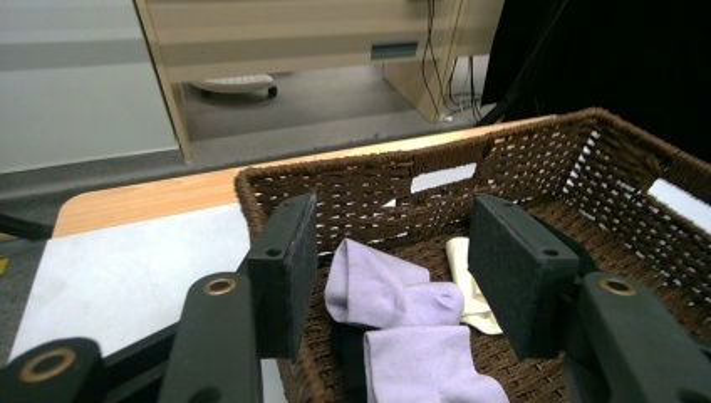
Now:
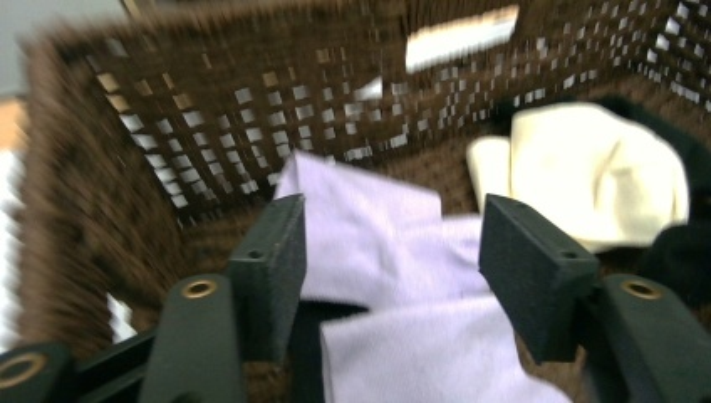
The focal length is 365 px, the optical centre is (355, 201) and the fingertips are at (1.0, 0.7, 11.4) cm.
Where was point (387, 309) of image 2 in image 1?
[400, 327]
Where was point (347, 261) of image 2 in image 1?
[376, 302]
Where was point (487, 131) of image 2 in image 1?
[460, 234]
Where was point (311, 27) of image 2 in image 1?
[362, 172]
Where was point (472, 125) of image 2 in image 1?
[450, 227]
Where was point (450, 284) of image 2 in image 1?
[434, 319]
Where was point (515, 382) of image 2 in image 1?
[470, 374]
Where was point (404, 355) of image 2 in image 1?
[410, 351]
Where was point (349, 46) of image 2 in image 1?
[380, 181]
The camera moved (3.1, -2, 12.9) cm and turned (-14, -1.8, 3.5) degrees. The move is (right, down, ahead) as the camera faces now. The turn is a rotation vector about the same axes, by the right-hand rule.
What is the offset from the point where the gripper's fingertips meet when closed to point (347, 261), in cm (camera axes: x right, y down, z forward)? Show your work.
In image 1: (376, 302)
Lens distortion: small
Corrected for the turn = (376, 302) rotated by (14, 1.8, -3.5) degrees = (390, 209)
Shift in y = 209 - 261 = -52 px
Pixels from centre = 209 - 201 = 8 px
Depth = (focal length × move down - pixels from centre × move ahead) / shift = (365 × (-2) - 8 × 12.9) / (-52) = (-730 - 103.2) / (-52) = -833.2 / (-52) = 16.0 cm
Right of the camera = (x - centre x) × depth / focal length = (347 - 355) × 16.0 / 365 = -0.4 cm
Down from the camera = (y - centre y) × depth / focal length = (261 - 201) × 16.0 / 365 = 2.6 cm
Offset = (right, down, depth) - fingertips = (-0.4, 2.6, 16.0) - (1.0, 0.7, 11.4) = (-1.4, 1.9, 4.6) cm
Between the fingers? no
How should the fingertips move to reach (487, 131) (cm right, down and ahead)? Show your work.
In image 1: (460, 234)
Lens distortion: small, but there's too little parallax to triangulate reliably
Depth by eye ≈ 25.8 cm
Right of the camera = (x - centre x) × depth / focal length = (487 - 355) × 25.8 / 365 = 9.3 cm
Down from the camera = (y - centre y) × depth / focal length = (131 - 201) × 25.8 / 365 = -4.9 cm
Offset = (right, down, depth) - fingertips = (9.3, -4.9, 25.8) - (1.0, 0.7, 11.4) = (8.3, -5.6, 14.4) cm
Between the fingers? no
